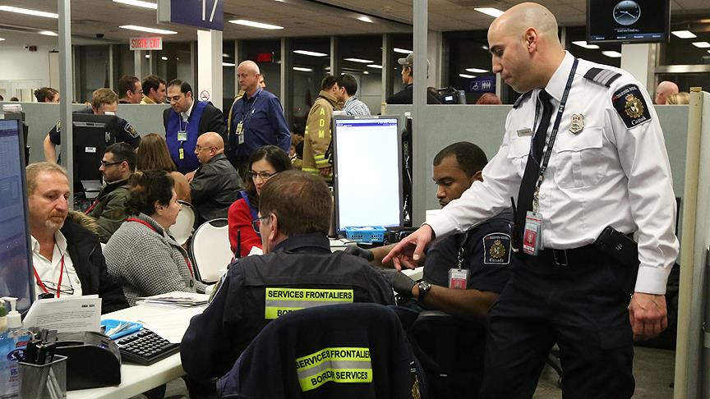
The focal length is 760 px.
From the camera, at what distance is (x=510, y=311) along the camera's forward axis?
2326 millimetres

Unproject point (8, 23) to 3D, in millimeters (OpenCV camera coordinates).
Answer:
(-6727, -3424, 14781)

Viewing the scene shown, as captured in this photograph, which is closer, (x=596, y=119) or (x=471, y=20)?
(x=596, y=119)

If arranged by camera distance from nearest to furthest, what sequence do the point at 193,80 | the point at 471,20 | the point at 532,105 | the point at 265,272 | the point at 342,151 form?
1. the point at 265,272
2. the point at 532,105
3. the point at 342,151
4. the point at 471,20
5. the point at 193,80

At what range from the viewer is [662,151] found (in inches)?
82.7

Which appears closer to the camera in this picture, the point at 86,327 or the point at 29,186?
the point at 86,327

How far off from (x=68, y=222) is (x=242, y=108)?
3.71 meters

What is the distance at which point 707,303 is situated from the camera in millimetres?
2686

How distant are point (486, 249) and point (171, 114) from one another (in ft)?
15.0

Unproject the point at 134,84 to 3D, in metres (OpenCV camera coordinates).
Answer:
(-2.53, -1.32, 8.73)

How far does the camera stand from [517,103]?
8.25 ft

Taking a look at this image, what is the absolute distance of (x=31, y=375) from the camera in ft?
5.36

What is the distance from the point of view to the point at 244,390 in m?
1.71

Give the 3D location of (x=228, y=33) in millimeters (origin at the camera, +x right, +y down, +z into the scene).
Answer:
(-2603, -3411, 15602)

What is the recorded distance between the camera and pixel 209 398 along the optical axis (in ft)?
9.81

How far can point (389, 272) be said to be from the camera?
104 inches

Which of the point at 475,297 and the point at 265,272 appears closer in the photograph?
the point at 265,272

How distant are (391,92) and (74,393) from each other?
13.7 meters

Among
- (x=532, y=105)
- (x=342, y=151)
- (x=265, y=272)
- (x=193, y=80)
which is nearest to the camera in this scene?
(x=265, y=272)

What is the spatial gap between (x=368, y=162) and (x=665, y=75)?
9913mm

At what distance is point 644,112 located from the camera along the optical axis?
2.10 m

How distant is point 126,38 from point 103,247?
1492 centimetres

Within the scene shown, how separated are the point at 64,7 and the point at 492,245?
2167mm
